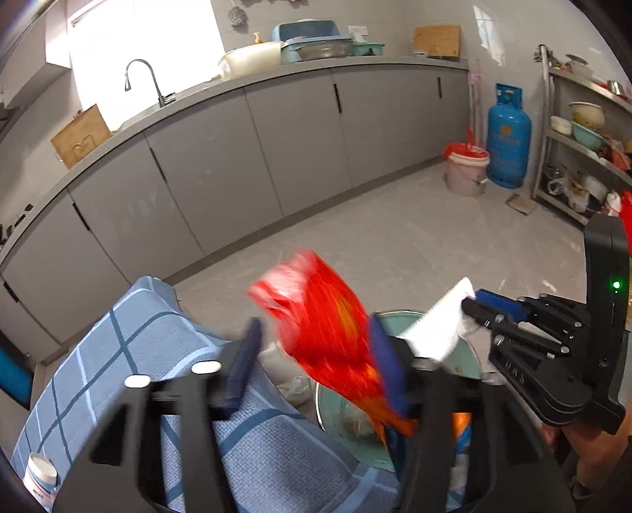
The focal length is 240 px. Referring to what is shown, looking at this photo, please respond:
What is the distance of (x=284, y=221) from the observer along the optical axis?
3.965ft

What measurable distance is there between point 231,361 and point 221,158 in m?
0.981

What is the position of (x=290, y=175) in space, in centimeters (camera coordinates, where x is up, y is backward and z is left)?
(38.7, -107.9, 10.3)

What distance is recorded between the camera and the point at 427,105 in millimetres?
1172

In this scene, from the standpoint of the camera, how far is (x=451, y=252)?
0.905 meters

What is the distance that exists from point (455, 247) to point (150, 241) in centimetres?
133.1

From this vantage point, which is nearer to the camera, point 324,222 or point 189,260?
point 189,260

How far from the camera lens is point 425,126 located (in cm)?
125.9

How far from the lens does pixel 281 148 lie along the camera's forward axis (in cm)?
98.3

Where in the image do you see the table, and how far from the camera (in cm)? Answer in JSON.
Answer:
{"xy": [130, 355], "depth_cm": 23.3}

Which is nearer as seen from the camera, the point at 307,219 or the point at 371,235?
the point at 371,235

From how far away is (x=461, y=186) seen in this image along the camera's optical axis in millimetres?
1135

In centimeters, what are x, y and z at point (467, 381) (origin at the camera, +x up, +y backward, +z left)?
(-4.7, -7.1, -5.9)

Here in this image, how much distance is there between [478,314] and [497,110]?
1.522m

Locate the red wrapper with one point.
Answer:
(328,336)

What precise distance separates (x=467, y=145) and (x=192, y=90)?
5.247 ft

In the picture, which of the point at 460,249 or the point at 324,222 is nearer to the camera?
the point at 460,249

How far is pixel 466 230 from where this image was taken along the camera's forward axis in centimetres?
97.7

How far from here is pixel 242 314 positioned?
90.1 centimetres
